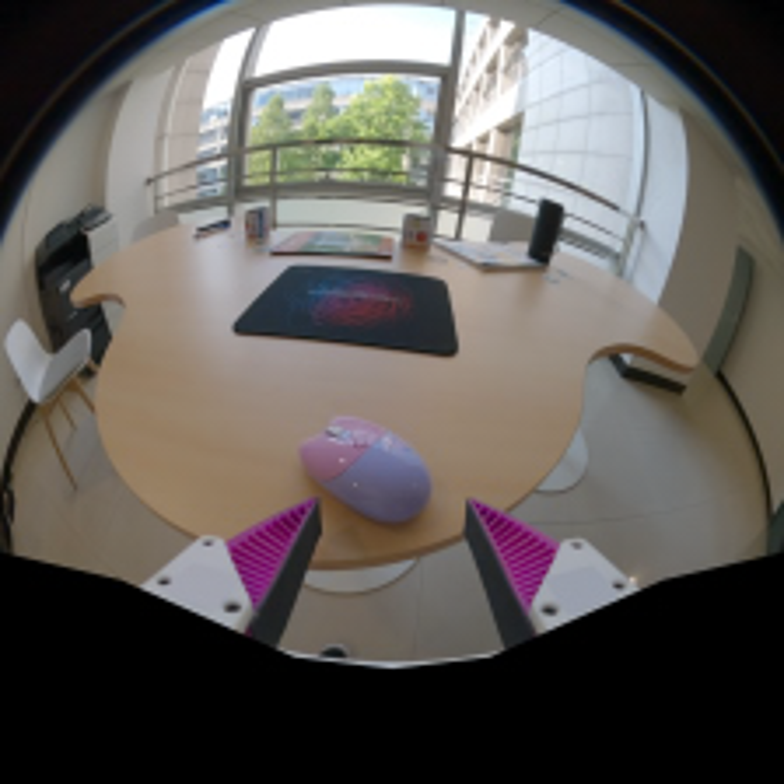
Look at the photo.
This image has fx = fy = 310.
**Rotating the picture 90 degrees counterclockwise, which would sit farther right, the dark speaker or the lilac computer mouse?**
the lilac computer mouse

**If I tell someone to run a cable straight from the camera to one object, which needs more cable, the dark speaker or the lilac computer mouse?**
the dark speaker

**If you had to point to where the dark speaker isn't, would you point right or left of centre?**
left

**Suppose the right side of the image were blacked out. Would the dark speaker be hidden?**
yes

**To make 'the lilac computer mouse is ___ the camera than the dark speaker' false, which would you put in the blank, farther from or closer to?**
farther from

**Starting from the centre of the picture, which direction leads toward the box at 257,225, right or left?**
left

